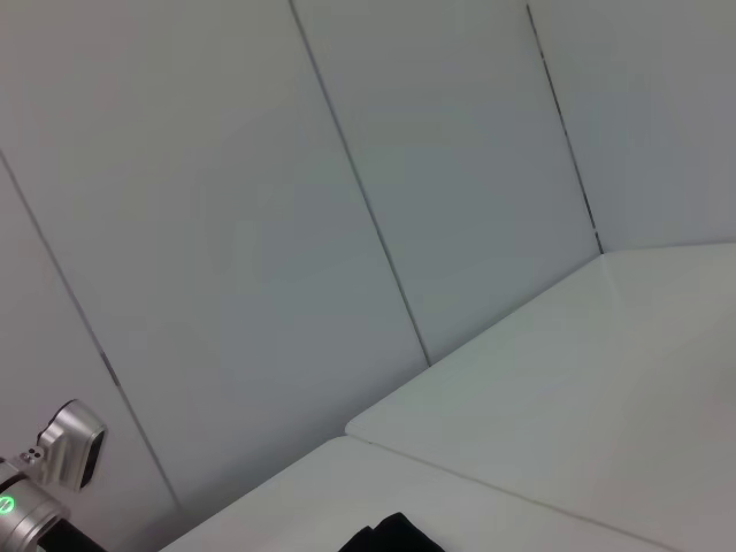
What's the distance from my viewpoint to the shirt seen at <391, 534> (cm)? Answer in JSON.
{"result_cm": 63.4}
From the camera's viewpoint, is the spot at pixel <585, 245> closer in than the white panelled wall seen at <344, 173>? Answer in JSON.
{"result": false}
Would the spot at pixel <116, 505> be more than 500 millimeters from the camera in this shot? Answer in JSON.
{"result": true}
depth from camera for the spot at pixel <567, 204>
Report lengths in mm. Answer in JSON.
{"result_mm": 1149}
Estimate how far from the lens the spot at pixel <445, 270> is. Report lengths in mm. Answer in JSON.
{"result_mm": 1045}
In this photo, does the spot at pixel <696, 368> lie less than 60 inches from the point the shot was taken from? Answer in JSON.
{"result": true}
